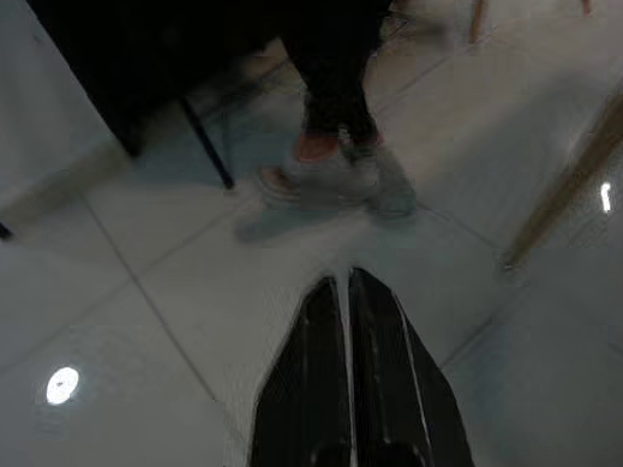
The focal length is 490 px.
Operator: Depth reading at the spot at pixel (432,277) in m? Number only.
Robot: 0.943
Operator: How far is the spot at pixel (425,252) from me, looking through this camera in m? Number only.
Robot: 0.978
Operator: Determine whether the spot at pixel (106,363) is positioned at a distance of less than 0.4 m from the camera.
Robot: no
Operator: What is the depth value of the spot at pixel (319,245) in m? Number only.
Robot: 1.028
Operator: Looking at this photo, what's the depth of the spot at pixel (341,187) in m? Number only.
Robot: 0.988
